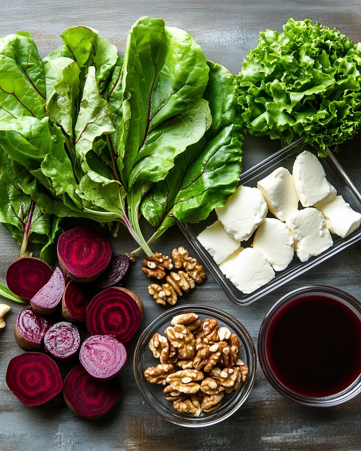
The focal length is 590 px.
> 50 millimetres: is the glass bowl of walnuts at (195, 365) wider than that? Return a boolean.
true
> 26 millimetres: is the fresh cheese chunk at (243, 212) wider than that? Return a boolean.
true
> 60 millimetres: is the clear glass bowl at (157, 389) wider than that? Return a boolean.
true
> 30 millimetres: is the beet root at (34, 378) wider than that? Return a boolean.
true
